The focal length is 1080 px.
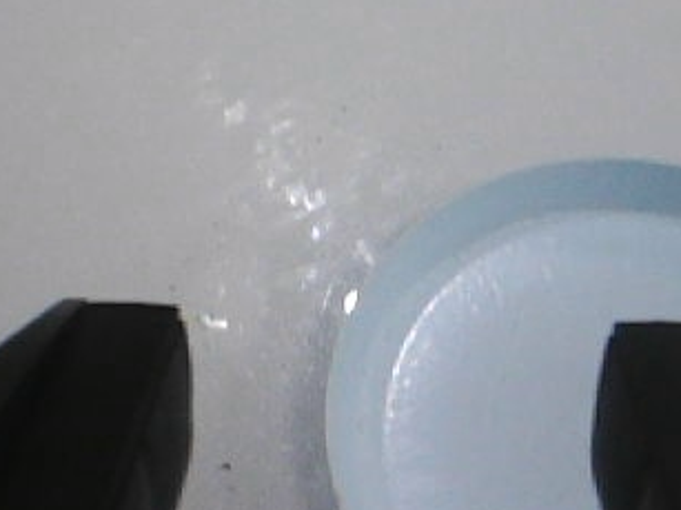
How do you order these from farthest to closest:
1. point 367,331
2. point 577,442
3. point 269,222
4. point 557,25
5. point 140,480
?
1. point 557,25
2. point 269,222
3. point 367,331
4. point 577,442
5. point 140,480

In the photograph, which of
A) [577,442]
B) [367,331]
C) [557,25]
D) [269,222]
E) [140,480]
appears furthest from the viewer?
[557,25]

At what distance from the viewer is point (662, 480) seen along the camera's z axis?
0.295 ft

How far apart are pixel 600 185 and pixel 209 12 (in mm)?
186

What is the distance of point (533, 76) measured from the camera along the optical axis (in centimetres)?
42.7

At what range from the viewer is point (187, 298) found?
38.5 cm

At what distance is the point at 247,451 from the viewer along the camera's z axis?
35.3 centimetres

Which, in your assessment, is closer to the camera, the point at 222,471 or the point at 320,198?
the point at 222,471

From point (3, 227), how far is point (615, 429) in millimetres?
341

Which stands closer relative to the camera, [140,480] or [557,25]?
[140,480]

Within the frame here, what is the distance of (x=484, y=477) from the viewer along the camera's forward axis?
0.340m

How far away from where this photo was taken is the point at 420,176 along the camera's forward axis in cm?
40.5

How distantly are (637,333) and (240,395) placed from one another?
0.866 feet

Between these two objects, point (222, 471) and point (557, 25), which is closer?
point (222, 471)

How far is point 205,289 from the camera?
0.387m

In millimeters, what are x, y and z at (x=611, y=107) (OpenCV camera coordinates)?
(105, -57, 414)

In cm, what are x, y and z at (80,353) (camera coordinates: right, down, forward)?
(-2.5, 0.9, 10.8)

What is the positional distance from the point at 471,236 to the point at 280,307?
0.072 m

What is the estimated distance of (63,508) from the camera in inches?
3.50

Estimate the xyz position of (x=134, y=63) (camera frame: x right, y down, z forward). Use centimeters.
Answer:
(-8.6, -8.0, 45.2)

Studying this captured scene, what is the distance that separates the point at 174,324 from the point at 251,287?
0.273 meters

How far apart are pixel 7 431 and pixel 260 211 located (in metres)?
0.311

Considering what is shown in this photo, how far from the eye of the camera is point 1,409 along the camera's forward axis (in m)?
0.093
